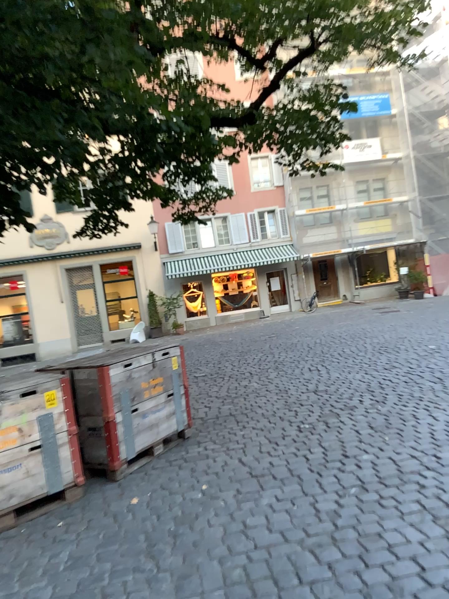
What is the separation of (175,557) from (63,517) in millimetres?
1125

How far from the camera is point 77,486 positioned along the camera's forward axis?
3.82 m

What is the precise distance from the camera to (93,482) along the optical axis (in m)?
4.04

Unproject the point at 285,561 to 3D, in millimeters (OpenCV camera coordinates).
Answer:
(316, 1374, 2525)

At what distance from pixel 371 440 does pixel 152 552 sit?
2.17 m

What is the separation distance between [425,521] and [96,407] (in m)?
2.62

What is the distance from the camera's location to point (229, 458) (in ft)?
13.7

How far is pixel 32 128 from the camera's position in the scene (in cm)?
405

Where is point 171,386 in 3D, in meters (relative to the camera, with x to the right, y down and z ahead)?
(-0.53, 0.93, 4.95)

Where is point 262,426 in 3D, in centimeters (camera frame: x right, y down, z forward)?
(38, 133, 493)

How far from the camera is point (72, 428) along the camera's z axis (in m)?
3.82

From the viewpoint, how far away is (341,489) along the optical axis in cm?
333

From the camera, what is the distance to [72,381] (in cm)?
418

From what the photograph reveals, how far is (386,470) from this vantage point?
3.55 m

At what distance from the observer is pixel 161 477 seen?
395 centimetres

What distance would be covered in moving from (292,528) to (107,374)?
6.56 ft
